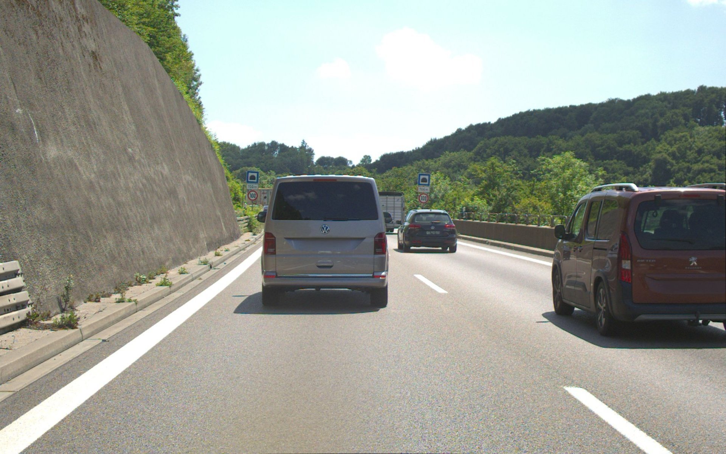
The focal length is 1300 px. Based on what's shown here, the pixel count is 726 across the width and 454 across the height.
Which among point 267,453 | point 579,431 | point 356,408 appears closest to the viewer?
point 267,453

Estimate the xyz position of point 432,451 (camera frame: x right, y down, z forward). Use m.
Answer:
(0.45, 1.44, 8.20)

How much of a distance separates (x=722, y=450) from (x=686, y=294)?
6033 mm

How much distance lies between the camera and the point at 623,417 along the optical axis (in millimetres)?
9682

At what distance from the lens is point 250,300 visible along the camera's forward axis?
20.4m

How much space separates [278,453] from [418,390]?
2954 millimetres

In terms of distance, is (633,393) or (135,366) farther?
(135,366)

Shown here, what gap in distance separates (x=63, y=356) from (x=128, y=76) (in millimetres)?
16098

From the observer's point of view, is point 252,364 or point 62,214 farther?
point 62,214

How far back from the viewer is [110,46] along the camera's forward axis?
2669cm

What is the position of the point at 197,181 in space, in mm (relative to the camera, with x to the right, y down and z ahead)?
(-4622, -1151, 36779)

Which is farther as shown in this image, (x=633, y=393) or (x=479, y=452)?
(x=633, y=393)

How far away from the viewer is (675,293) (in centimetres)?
1416

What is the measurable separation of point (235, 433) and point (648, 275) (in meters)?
6.87

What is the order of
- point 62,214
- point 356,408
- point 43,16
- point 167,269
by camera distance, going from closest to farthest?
point 356,408 < point 62,214 < point 43,16 < point 167,269

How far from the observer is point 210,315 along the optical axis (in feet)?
58.0

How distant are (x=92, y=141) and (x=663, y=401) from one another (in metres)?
13.0

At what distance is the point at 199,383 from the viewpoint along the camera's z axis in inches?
441

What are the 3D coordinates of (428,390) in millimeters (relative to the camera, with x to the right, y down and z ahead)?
(569, 1405, 10898)

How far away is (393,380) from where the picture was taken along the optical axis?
1156 cm

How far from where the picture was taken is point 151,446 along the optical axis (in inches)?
322

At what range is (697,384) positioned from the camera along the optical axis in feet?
37.4

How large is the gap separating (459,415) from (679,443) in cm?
172
